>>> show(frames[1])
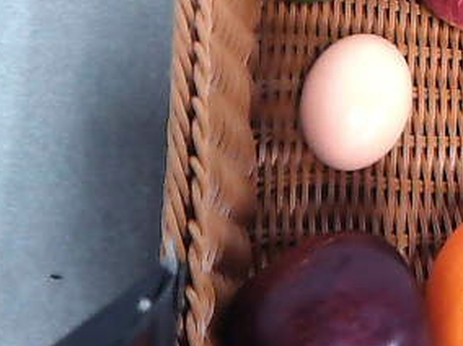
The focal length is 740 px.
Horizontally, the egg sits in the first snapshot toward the right.
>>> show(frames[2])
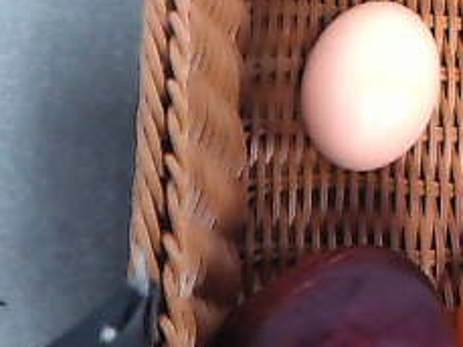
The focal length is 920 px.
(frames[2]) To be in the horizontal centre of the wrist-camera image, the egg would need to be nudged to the left.
